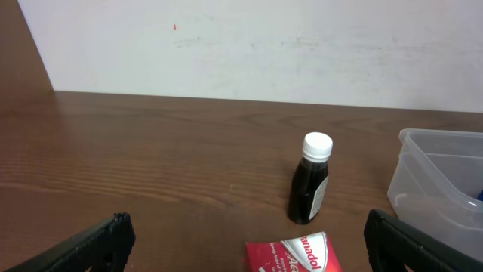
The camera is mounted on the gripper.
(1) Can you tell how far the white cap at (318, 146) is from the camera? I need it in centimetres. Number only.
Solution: 25
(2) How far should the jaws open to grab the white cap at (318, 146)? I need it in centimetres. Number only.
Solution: 3
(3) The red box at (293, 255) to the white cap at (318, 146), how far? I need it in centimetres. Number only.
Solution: 11
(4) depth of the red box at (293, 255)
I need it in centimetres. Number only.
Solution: 23
